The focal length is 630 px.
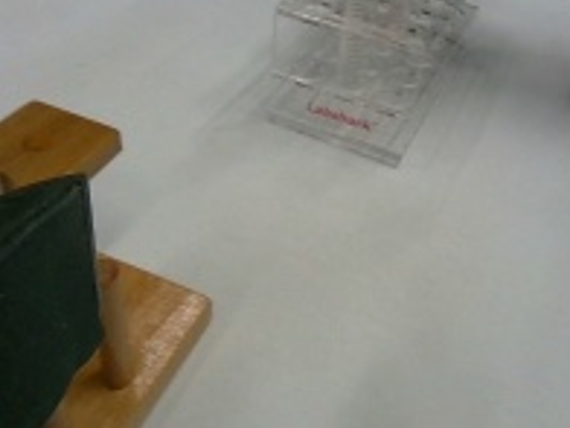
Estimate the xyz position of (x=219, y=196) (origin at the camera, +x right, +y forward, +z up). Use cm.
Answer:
(-3.2, 31.6, 0.9)

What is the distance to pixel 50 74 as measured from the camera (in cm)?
37.9

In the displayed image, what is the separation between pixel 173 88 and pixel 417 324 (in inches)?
8.04

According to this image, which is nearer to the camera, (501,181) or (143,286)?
(143,286)

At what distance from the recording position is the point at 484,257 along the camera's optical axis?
29.7 cm

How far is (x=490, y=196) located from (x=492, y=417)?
12.9 cm

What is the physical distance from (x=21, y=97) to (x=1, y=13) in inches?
4.01

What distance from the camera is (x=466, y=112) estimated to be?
38.4cm

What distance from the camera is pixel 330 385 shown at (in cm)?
24.5

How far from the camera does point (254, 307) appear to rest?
0.884ft

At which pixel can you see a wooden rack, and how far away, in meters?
(158, 315), 0.245 meters

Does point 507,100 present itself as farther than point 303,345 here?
Yes

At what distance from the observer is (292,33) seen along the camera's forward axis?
0.437m

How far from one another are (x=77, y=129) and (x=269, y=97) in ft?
0.603

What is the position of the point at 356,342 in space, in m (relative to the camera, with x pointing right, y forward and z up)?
(0.030, 0.260, -0.052)

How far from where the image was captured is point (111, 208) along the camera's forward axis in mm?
305

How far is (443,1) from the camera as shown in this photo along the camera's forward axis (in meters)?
0.336

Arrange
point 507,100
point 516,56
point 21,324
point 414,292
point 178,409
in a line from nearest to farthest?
point 21,324, point 178,409, point 414,292, point 507,100, point 516,56
